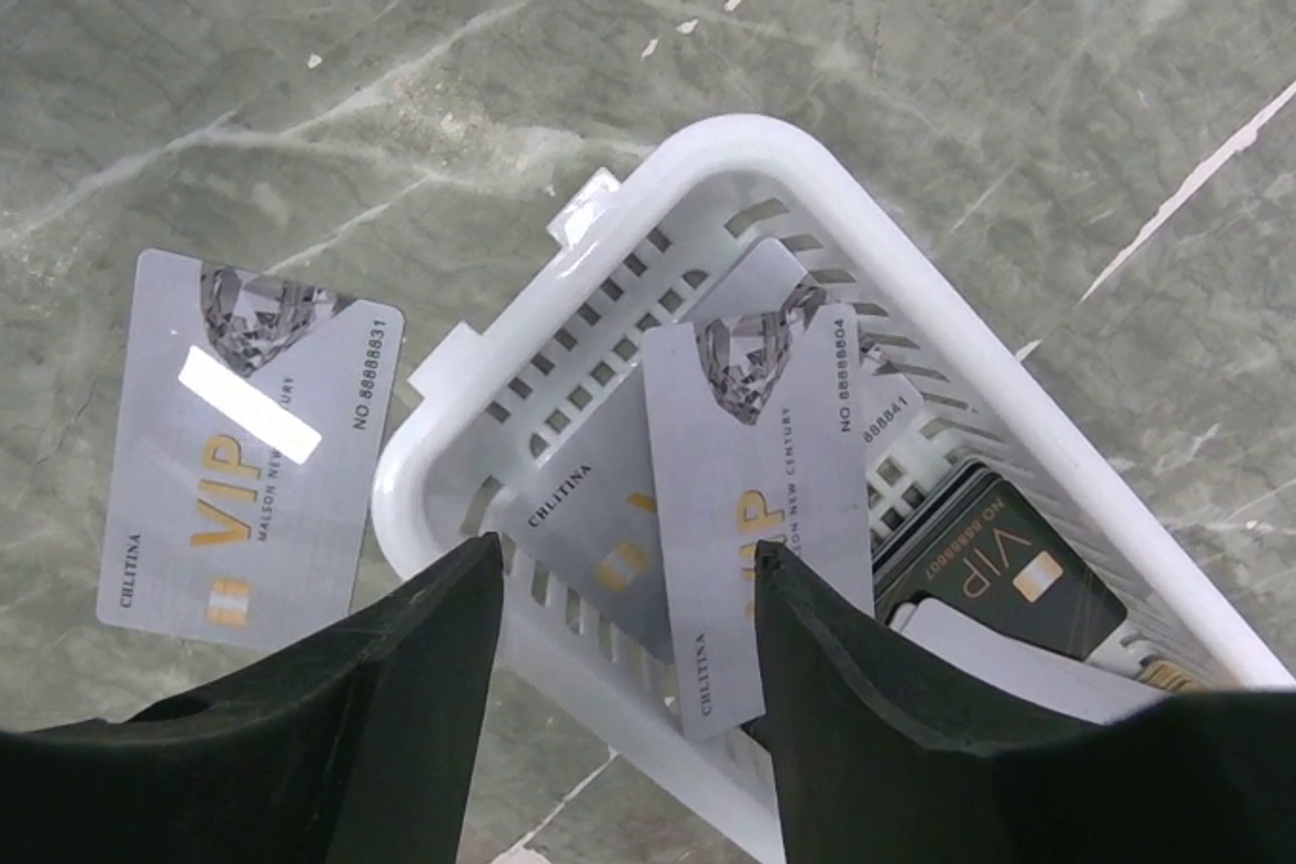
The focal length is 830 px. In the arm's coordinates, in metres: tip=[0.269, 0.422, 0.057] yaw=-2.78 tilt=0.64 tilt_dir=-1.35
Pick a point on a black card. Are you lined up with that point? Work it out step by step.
Black card: pixel (992, 564)
Spot straight below the gripper: (612, 500)
Gap right in the image ≈ 0.090 m
Gap up in the image ≈ -0.019 m
Image right, in the arm's axes = (cos(yaw), sin(yaw)) = (cos(-2.78), sin(-2.78)) = (-0.935, -0.354)
Image up, in the arm's axes = (-sin(yaw), cos(yaw)) = (0.354, -0.935)
Move = gap right × image right + gap up × image up = 0.090 × (-0.935, -0.354) + (-0.019) × (0.354, -0.935) = (-0.091, -0.014) m
Goal = tip + move = (0.269, 0.422) + (-0.091, -0.014) = (0.178, 0.408) m
Distance to move = √((-0.091)² + (-0.014)²) = 0.092 m
Lined up (within 0.02 m)? 0.092 ≥ 0.02, so no
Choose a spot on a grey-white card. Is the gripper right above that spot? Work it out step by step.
Grey-white card: pixel (261, 359)
Spot straight below the gripper: (612, 500)
Gap right in the image ≈ -0.075 m
Gap up in the image ≈ 0.031 m
Image right, in the arm's axes = (cos(yaw), sin(yaw)) = (cos(-2.78), sin(-2.78)) = (-0.935, -0.354)
Image up, in the arm's axes = (-sin(yaw), cos(yaw)) = (0.354, -0.935)
Move = gap right × image right + gap up × image up = -0.075 × (-0.935, -0.354) + 0.031 × (0.354, -0.935) = (0.081, -0.002) m
Goal = tip + move = (0.269, 0.422) + (0.081, -0.002) = (0.350, 0.420) m
Distance to move = √(0.081² + (-0.002)²) = 0.081 m
Lined up (within 0.02 m)? 0.081 ≥ 0.02, so no
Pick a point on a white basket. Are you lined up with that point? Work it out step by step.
White basket: pixel (742, 181)
Spot straight below the gripper: (612, 500)
Gap right in the image ≈ 0.023 m
Gap up in the image ≈ 0.065 m
Image right, in the arm's axes = (cos(yaw), sin(yaw)) = (cos(-2.78), sin(-2.78)) = (-0.935, -0.354)
Image up, in the arm's axes = (-sin(yaw), cos(yaw)) = (0.354, -0.935)
Move = gap right × image right + gap up × image up = 0.023 × (-0.935, -0.354) + 0.065 × (0.354, -0.935) = (0.002, -0.069) m
Goal = tip + move = (0.269, 0.422) + (0.002, -0.069) = (0.271, 0.353) m
Distance to move = √(0.002² + (-0.069)²) = 0.069 m
Lined up (within 0.02 m)? 0.069 ≥ 0.02, so no
